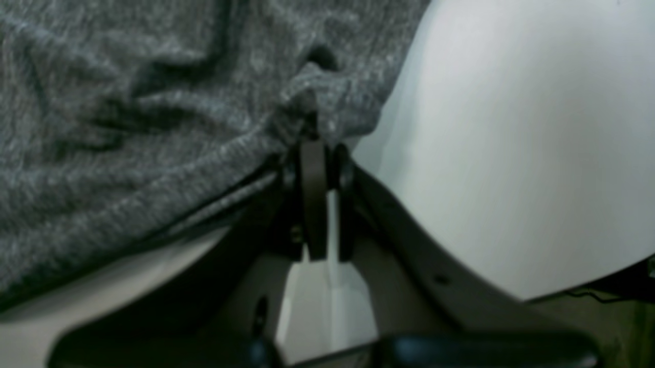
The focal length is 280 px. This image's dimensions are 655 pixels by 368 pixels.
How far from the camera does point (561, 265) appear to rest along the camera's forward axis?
16.4cm

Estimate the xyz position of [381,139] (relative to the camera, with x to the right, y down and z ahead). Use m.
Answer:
(0.028, -0.024, 0.148)

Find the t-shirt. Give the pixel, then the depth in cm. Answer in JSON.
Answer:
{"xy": [128, 128], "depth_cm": 13.5}

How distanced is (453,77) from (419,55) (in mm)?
23

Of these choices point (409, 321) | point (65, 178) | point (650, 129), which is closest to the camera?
point (409, 321)

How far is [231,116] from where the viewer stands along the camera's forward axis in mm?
137

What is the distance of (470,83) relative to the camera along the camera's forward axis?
0.512 feet

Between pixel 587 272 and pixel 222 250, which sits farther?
pixel 587 272

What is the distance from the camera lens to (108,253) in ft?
0.426

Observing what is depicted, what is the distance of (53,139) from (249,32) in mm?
108

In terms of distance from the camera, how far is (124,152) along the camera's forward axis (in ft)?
0.441

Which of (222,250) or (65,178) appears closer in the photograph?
(222,250)

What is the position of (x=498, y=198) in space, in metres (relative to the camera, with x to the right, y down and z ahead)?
(0.096, 0.008, 0.158)

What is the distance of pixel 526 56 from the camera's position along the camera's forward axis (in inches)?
6.37

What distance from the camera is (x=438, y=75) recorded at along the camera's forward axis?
0.503 feet

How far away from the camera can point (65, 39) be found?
0.136m

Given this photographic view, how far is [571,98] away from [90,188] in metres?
0.266

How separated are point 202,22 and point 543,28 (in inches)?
7.57
